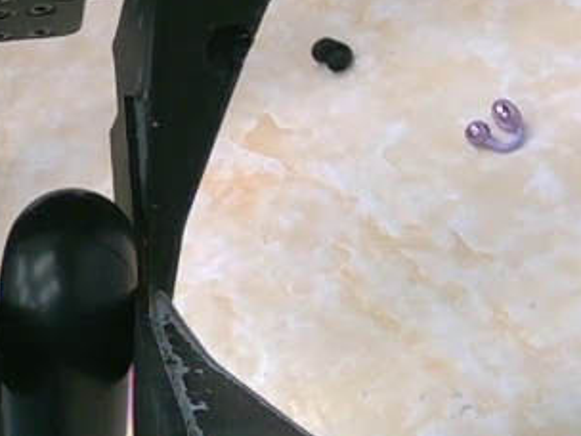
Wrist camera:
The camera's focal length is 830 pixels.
- Distance of pixel (551, 324) relative to pixel (201, 10)? Use inches. Return JSON.
- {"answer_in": 13.0}
- In three-dimensional space, how far apart are pixel (515, 339) and pixel (478, 314)? Use inches. Return JSON.
- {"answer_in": 0.8}
- Depth check: which is nearer the camera, pixel (37, 412) or pixel (515, 339)? Return JSON.
- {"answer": "pixel (37, 412)"}
- Calculate the distance from pixel (62, 303) to pixel (320, 417). Use inches. Return JSON.
- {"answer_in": 11.9}
- How much distance separates the camera from pixel (320, 417)? Use inches. Return JSON.
- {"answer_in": 16.4}
- depth of pixel (551, 324)
Use inches. Return JSON.
- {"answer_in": 16.6}
